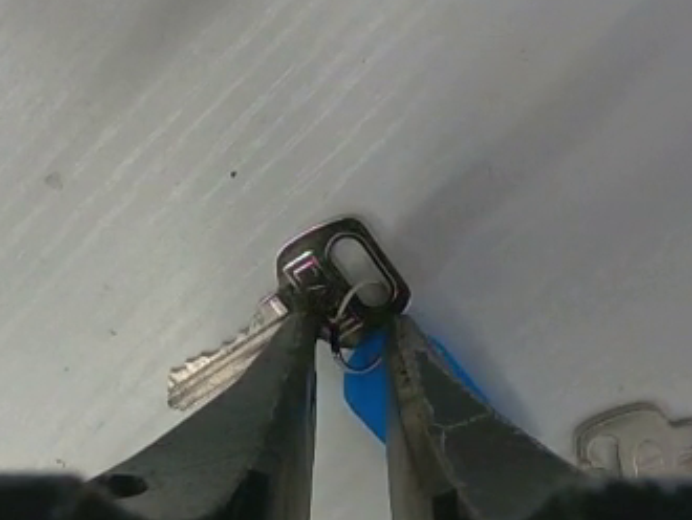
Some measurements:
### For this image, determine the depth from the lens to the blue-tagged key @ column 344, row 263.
15.3 cm

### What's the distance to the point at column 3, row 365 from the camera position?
15.9 cm

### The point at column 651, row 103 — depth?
14.4 cm

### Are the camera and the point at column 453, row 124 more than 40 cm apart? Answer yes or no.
no

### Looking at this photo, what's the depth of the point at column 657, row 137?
14.6 cm

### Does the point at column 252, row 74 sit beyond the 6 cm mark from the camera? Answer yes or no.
yes

